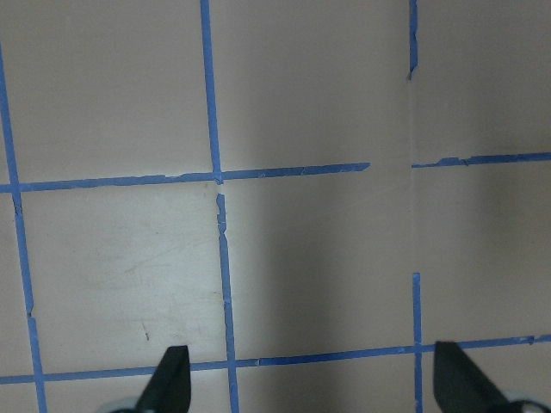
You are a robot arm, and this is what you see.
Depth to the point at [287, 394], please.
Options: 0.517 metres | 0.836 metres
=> 0.517 metres
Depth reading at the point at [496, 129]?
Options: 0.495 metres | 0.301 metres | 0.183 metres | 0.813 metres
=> 0.495 metres
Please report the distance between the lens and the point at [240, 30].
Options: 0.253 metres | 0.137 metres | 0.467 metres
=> 0.467 metres
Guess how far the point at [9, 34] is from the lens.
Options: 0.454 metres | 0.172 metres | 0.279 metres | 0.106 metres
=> 0.454 metres
